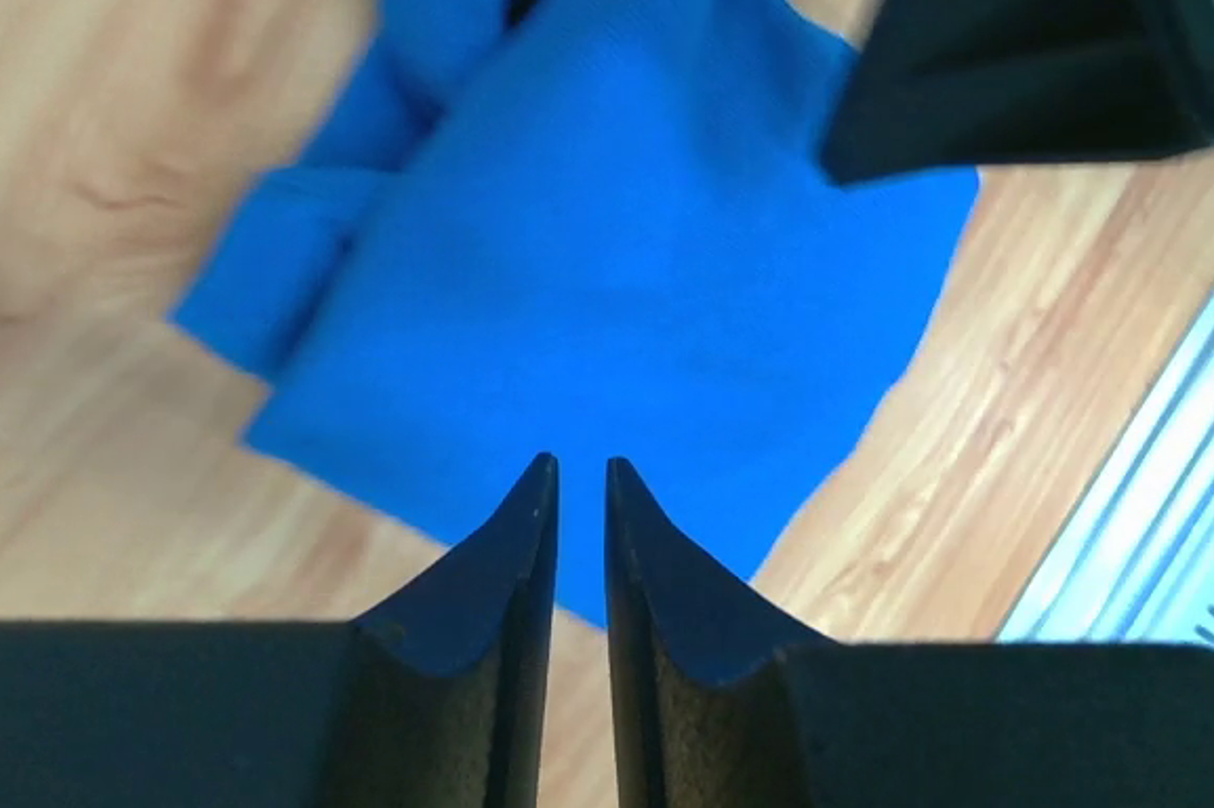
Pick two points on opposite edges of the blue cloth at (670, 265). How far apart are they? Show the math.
Physical size ~ 18.0 cm
Edge pixels: (350, 85), (887, 388)
Size in pixels = sqrt((887 - 350)**2 + (388 - 85)**2) = 617 px
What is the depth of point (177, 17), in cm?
21.2
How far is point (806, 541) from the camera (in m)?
0.309
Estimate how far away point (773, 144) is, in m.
0.215
